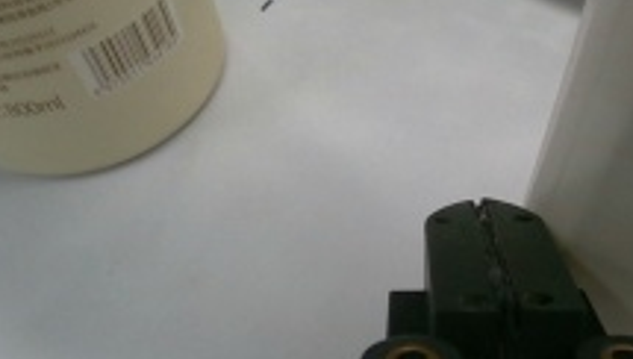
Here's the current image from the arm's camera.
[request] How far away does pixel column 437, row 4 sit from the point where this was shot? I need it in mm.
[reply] 202mm
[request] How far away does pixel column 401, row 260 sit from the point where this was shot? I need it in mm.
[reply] 151mm
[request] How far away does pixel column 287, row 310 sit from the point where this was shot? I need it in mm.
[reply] 148mm
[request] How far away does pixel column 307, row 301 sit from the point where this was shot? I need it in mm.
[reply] 148mm
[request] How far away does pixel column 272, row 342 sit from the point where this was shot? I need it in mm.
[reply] 143mm
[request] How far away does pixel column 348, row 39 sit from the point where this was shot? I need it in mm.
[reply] 198mm
